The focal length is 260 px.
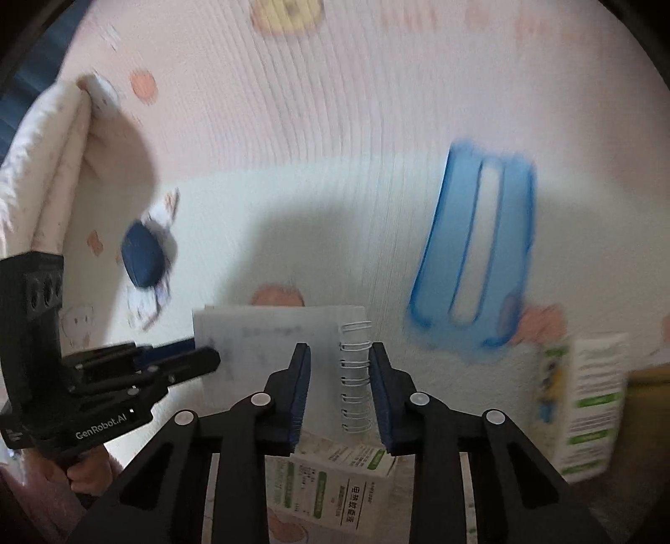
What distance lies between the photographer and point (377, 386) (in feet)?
0.30

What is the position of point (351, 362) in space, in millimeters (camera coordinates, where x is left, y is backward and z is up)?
(-8, -120, -39)

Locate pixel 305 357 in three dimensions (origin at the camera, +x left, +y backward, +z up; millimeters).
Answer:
(12, -109, -33)

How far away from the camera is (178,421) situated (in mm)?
61

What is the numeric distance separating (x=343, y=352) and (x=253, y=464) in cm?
7.7

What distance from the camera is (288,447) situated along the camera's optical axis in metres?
0.06

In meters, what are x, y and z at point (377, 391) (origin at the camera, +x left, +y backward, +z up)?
(-0.017, -0.092, -0.042)

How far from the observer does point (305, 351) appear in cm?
11.2

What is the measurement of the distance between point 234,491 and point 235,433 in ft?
0.07

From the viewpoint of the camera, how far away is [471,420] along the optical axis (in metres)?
0.07

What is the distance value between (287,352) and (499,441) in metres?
0.11

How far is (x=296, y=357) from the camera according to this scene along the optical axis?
0.11 metres

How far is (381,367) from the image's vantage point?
0.10 m

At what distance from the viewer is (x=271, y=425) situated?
69 millimetres

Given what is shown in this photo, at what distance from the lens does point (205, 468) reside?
55 mm

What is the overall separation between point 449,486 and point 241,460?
5.2 centimetres

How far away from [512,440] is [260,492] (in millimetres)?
70
